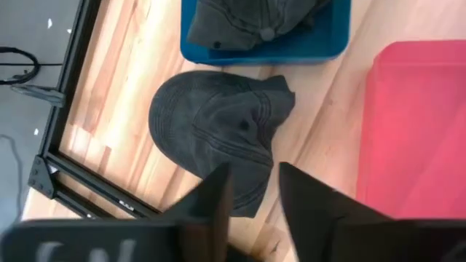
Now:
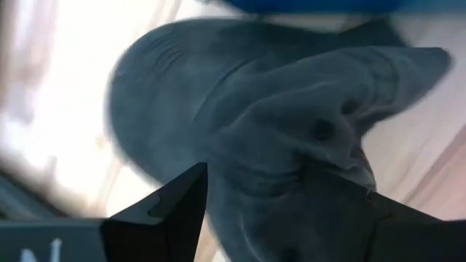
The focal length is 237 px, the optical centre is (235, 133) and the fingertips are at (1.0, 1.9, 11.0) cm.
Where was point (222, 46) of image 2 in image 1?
[206, 85]
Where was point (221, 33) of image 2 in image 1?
[205, 78]
